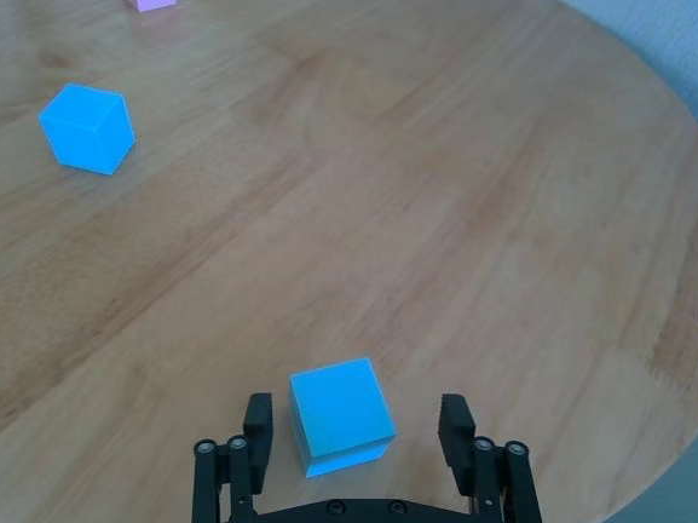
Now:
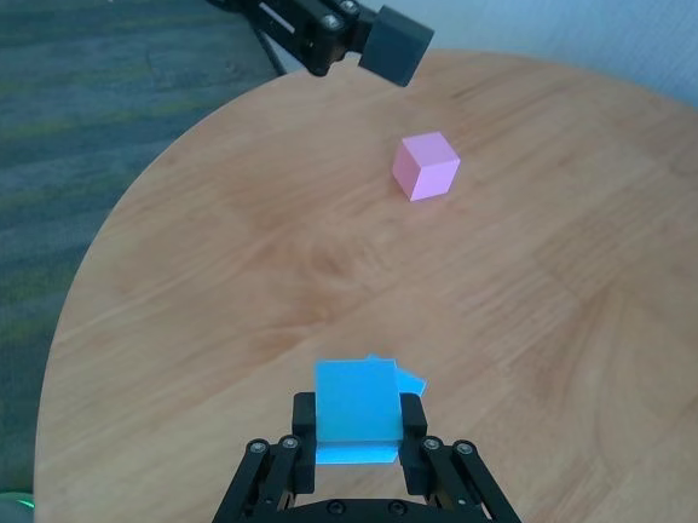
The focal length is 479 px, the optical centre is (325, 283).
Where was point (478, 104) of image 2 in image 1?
out of view
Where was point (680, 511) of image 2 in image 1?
[372, 175]
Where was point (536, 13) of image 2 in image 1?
out of view
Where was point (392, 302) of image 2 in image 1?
[119, 79]
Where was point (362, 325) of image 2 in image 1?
hidden
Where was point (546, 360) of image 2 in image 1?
[263, 100]
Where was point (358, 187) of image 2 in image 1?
[88, 7]
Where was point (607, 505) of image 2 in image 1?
[311, 180]
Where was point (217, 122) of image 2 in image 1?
out of view
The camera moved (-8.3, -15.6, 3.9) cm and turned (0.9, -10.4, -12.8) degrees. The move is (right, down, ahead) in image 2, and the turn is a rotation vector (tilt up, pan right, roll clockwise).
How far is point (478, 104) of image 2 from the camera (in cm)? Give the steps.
Same point in image 1: out of view, so can't triangulate
Estimated depth ~ 39.9 cm
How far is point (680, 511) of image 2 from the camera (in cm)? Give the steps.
Same point in image 1: (372, 175)
Lens distortion: small
With the camera's turn undone = (372, 175) rotated by (-0.9, 10.4, 12.8) degrees = (485, 202)
Parallax in y = 202 - 511 = -309 px
Pixels from centre = 202 - 283 = -81 px
Depth = (focal length * move down - pixels from centre * move ahead) / parallax = (479 * (-15.6) - (-81) * 3.9) / (-309) = (-7472.4 - (-315.9)) / (-309) = -7156.5 / (-309) = 23.2 cm
